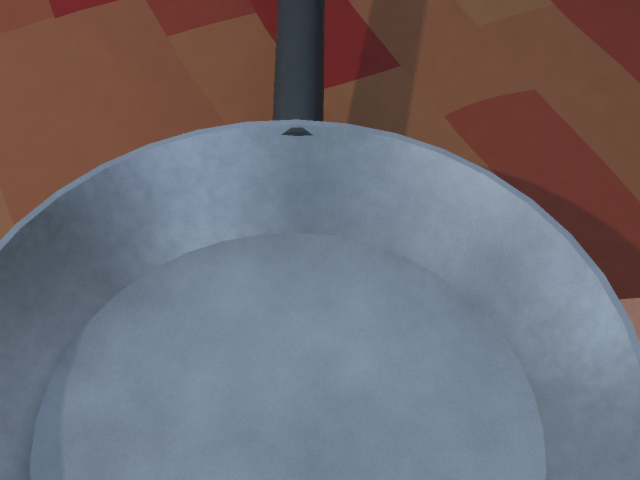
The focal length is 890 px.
Give me the direct distance from point 499,165 to point 91,339. I need it in metres. Tell me briefly. Straight-line distance, point 499,165 to point 91,339: 0.203m.
Which is further into the scene, point 499,165 or point 141,313? Use a full sentence. Between point 499,165 and point 141,313, the one lying at greater depth is point 499,165.
Where along the depth axis is point 473,238, counting from the camera, in metres? Use a full sentence. Measured from the camera, point 473,238 is 0.360m away.
